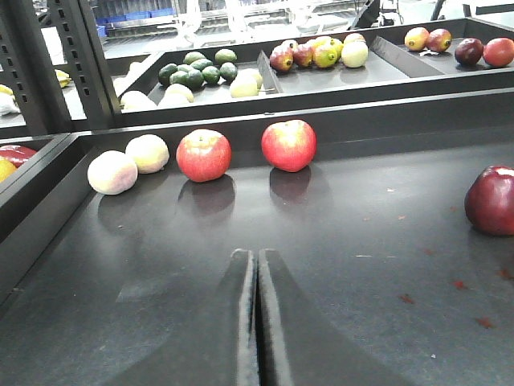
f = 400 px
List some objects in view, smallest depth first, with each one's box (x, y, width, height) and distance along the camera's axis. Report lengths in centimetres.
red apple: [464, 166, 50, 70], 47.9 cm
black tray: [0, 88, 514, 298], 49.6 cm
red apple: [176, 129, 55, 54], 68.5 cm
red apple: [261, 119, 55, 53], 68.6 cm
red apple: [0, 145, 36, 22], 81.0 cm
red apple: [483, 38, 31, 30], 108.9 cm
dark red apple: [454, 38, 29, 28], 114.1 cm
black tray: [116, 18, 398, 109], 123.2 cm
green avocado: [219, 62, 19, 21], 129.9 cm
dark red apple: [426, 28, 26, 24], 131.6 cm
dark red apple: [270, 45, 23, 27], 132.4 cm
green avocado: [158, 64, 19, 23], 132.7 cm
dark red apple: [293, 44, 20, 24], 135.4 cm
green avocado: [190, 59, 23, 12], 139.2 cm

